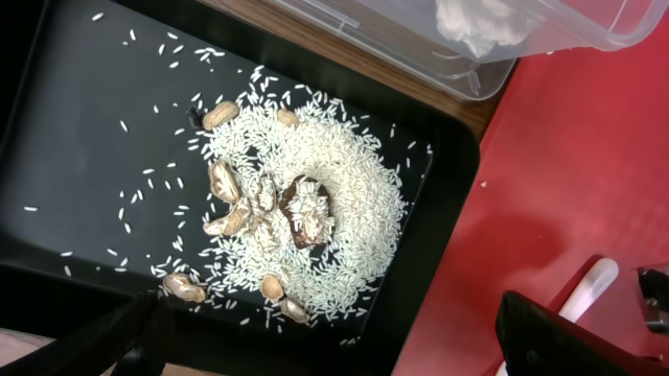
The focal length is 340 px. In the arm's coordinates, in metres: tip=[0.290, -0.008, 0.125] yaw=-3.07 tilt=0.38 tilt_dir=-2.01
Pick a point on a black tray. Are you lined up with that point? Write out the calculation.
Black tray: pixel (63, 124)
Spot straight below the gripper: (298, 225)
Gap right in the picture ≈ -0.131 m
Gap up in the picture ≈ 0.057 m
Picture right, in the arm's axes = (cos(yaw), sin(yaw)) = (cos(-3.07), sin(-3.07)) = (-0.997, -0.072)
Picture up, in the arm's axes = (-sin(yaw), cos(yaw)) = (0.072, -0.997)
Move = gap right × picture right + gap up × picture up = -0.131 × (-0.997, -0.072) + 0.057 × (0.072, -0.997) = (0.135, -0.047) m
Goal = tip + move = (0.290, -0.008) + (0.135, -0.047) = (0.425, -0.055) m
Length of the move = √(0.135² + (-0.047)²) = 0.143 m
Lined up (within 0.02 m)? 0.143 ≥ 0.02, so no
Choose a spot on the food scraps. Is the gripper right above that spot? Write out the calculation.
Food scraps: pixel (298, 209)
Spot straight below the gripper: (298, 225)
Gap right in the picture ≈ 0.000 m
Gap up in the picture ≈ 0.010 m
Picture right, in the arm's axes = (cos(yaw), sin(yaw)) = (cos(-3.07), sin(-3.07)) = (-0.997, -0.072)
Picture up, in the arm's axes = (-sin(yaw), cos(yaw)) = (0.072, -0.997)
Move = gap right × picture right + gap up × picture up = 0.000 × (-0.997, -0.072) + 0.010 × (0.072, -0.997) = (0.001, -0.010) m
Goal = tip + move = (0.290, -0.008) + (0.001, -0.010) = (0.291, -0.018) m
Length of the move = √(0.001² + (-0.010)²) = 0.010 m
Lined up (within 0.02 m)? 0.010 < 0.02, so yes
